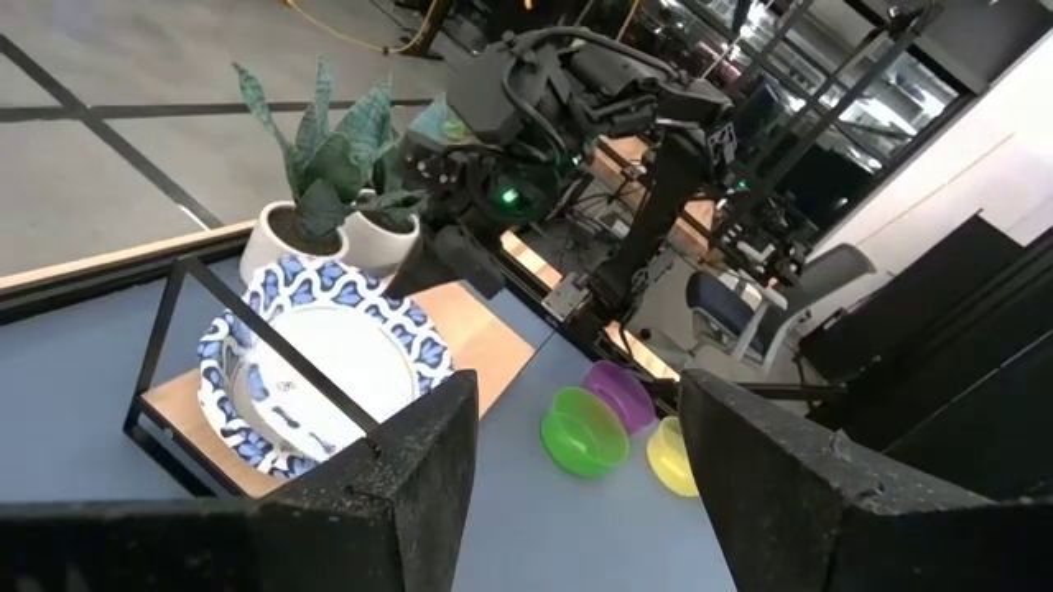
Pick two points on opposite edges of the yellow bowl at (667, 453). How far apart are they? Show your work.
Real span ≈ 10.1 cm
Opposite edges: (659, 424), (678, 494)
Apparent span = √((678 − 659)² + (494 − 424)²) = 73 px
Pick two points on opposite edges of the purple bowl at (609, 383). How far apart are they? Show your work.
Real span ≈ 12.0 cm
Opposite edges: (592, 366), (649, 423)
Apparent span = √((649 − 592)² + (423 − 366)²) = 81 px
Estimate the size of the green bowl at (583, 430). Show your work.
Real span ≈ 10.7 cm
Opposite edges: (552, 405), (614, 467)
Apparent span = √((614 − 552)² + (467 − 405)²) = 88 px
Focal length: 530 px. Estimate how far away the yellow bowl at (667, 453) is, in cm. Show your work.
Distance from the camera = focal length × real span / apparent span = 530 × 10.1 / 73 = 73.3 cm
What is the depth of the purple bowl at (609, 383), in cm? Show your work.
Distance from the camera = focal length × real span / apparent span = 530 × 12.0 / 81 = 78.5 cm
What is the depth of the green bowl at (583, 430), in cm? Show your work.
Distance from the camera = focal length × real span / apparent span = 530 × 10.7 / 88 = 64.4 cm
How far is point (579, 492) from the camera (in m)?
0.648
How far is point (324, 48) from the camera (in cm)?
351.8
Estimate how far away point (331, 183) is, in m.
0.495
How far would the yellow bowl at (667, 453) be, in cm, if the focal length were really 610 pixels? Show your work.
Distance from the camera = focal length × real span / apparent span = 610 × 10.1 / 73 = 84.4 cm
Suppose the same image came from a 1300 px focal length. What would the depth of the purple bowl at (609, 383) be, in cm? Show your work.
Distance from the camera = focal length × real span / apparent span = 1300 × 12.0 / 81 = 192.6 cm
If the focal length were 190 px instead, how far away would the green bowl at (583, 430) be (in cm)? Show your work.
Distance from the camera = focal length × real span / apparent span = 190 × 10.7 / 88 = 23.1 cm
